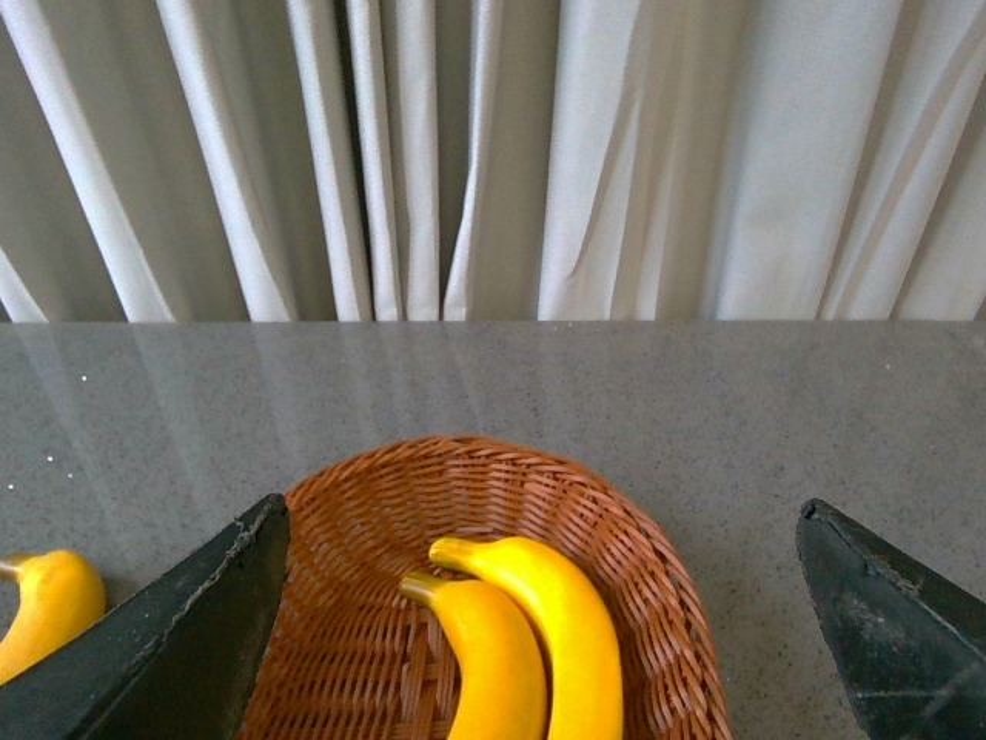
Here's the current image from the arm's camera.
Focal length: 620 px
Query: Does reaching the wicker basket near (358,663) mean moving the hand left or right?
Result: left
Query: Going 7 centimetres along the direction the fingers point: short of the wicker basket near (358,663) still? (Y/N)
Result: Y
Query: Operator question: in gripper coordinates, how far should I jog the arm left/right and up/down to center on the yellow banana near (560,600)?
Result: right by 2.5 centimetres and down by 18.2 centimetres
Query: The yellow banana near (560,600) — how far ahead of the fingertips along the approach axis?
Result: 13.5 centimetres
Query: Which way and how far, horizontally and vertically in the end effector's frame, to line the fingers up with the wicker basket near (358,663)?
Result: left by 8.0 centimetres and down by 22.3 centimetres
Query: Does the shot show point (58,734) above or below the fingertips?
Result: below
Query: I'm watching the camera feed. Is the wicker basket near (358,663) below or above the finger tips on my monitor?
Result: below
